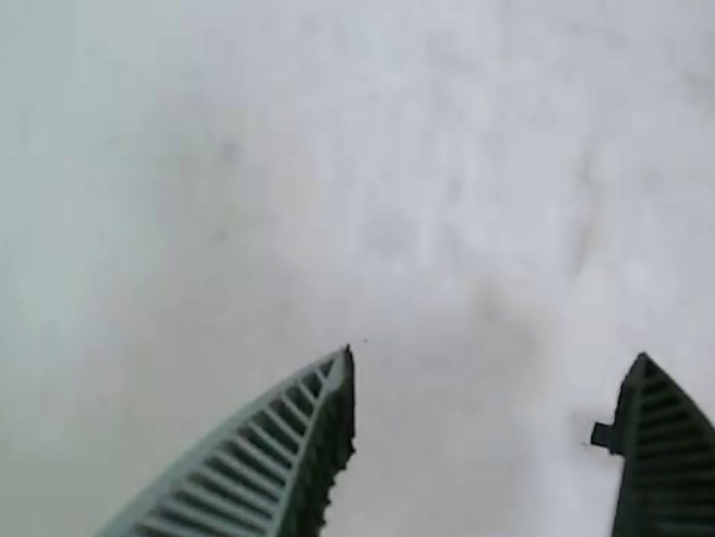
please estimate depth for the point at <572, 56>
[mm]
Approximately 144 mm
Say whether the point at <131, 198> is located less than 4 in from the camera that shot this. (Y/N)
N
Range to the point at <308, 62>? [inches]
Approximately 6.3 in
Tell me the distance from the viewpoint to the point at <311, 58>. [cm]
Approximately 16.0 cm
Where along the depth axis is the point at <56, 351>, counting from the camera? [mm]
Approximately 169 mm
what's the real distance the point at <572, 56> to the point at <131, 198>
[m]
Approximately 0.110 m
